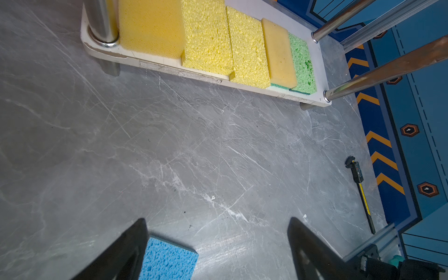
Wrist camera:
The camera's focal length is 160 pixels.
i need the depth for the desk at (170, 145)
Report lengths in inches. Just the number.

9.8

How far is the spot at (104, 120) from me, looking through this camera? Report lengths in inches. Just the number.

8.4

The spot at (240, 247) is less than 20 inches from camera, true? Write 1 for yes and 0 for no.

1

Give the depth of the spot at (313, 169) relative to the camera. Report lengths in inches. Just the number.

16.5

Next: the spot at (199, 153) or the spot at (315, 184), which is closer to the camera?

spot at (199, 153)

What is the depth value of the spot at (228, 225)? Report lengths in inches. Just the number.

10.7

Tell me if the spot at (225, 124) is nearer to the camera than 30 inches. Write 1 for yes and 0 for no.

1

